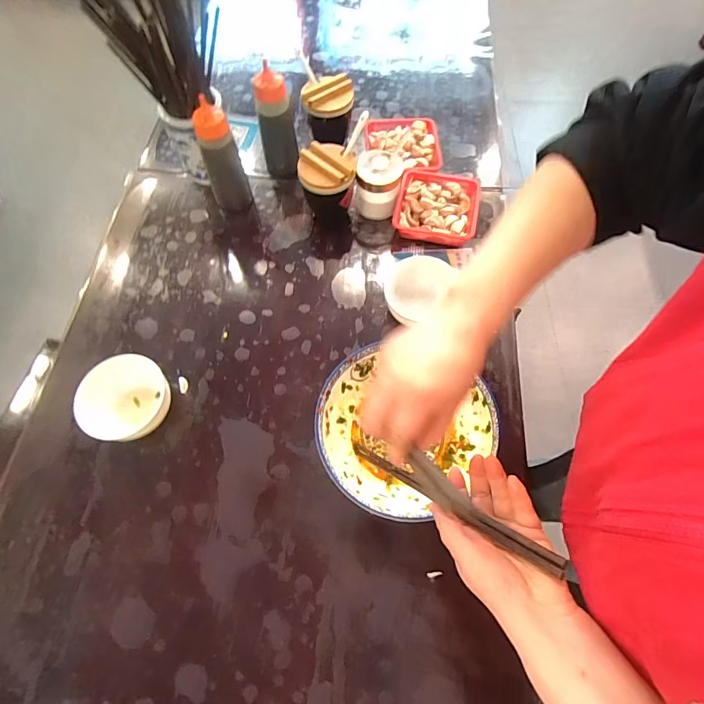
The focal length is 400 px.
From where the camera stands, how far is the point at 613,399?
0.900 feet

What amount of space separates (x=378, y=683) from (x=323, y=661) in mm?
63

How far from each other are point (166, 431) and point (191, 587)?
0.632ft

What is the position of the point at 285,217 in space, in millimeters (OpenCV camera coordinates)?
(-115, -234, 696)

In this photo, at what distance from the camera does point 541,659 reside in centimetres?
27.7

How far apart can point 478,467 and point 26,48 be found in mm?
2473

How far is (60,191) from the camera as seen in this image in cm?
200.8

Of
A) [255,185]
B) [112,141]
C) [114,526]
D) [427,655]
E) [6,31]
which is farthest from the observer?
[112,141]

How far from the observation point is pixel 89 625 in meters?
0.44

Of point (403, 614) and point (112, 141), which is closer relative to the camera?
point (403, 614)

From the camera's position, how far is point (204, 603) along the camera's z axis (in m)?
0.46

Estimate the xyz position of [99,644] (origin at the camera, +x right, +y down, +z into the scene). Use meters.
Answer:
(-0.275, 0.318, 0.436)

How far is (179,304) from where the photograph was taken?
2.040ft

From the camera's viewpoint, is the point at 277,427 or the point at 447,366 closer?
the point at 447,366

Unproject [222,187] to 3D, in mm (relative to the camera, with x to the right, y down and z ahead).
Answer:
(-217, -276, 670)

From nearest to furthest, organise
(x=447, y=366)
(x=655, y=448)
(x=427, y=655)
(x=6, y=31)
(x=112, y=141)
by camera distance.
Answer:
(x=655, y=448) → (x=447, y=366) → (x=427, y=655) → (x=6, y=31) → (x=112, y=141)

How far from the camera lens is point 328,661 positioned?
1.438 ft

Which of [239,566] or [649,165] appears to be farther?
[239,566]

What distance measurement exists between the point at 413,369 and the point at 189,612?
396mm

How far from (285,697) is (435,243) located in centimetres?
63.5

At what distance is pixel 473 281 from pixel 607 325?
1241 mm

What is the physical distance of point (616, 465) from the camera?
0.817ft

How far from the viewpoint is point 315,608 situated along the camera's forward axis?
459 mm
